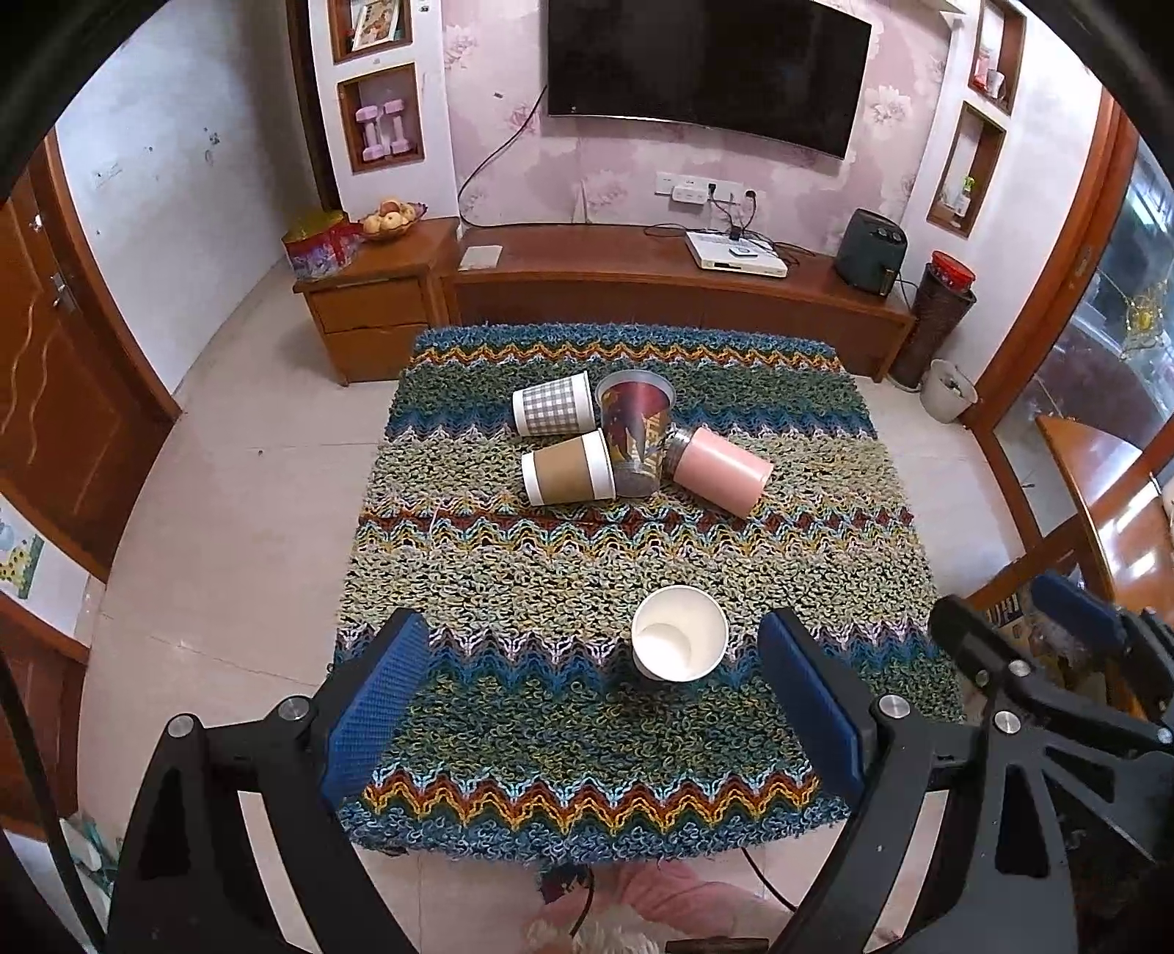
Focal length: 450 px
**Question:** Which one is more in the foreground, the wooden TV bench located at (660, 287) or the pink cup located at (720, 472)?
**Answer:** The pink cup

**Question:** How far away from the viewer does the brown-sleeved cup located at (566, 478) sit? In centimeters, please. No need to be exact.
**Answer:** 42 cm

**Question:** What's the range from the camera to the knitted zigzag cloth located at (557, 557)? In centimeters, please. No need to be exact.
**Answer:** 43 cm

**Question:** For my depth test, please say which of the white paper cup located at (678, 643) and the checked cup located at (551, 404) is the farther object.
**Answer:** The checked cup

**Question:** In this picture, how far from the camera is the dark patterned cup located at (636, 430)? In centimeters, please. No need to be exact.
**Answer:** 44 cm

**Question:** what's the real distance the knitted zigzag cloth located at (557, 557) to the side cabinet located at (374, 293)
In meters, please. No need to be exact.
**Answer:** 1.19 m

